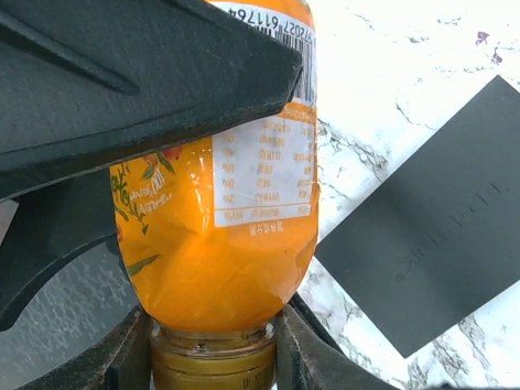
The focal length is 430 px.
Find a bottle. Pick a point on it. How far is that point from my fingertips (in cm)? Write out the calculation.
Where the fingertips would meet: pixel (220, 311), depth ≈ 14.9 cm
Bottle: pixel (217, 209), depth ≈ 9.9 cm
Ahead = object depth - fingertip depth = 9.9 - 14.9 = -5.0 cm
Right of the fingertips ≈ 0.1 cm
Down from the fingertips ≈ -3.0 cm
Total distance = sqrt(ahead^2 + right^2 + down^2) = sqrt((-5.0)^2 + 0.1^2 + (-3.0)^2) = 5.8 cm
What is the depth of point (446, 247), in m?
0.27
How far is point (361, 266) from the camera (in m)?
0.30
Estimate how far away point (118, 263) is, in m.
0.44
